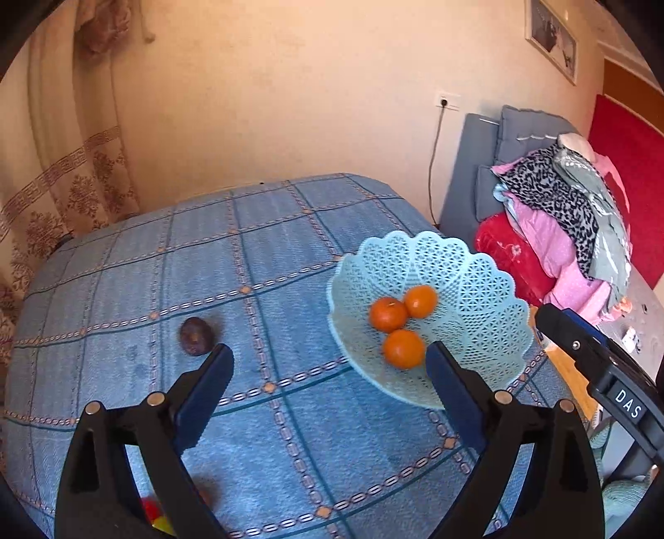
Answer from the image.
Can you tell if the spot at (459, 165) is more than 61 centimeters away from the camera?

yes

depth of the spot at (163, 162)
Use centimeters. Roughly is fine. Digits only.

83

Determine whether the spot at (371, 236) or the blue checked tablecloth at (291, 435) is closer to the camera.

blue checked tablecloth at (291, 435)

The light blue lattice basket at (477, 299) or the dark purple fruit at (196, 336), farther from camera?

light blue lattice basket

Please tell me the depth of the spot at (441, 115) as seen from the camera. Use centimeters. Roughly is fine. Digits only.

109

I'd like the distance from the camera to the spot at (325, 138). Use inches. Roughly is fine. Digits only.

40

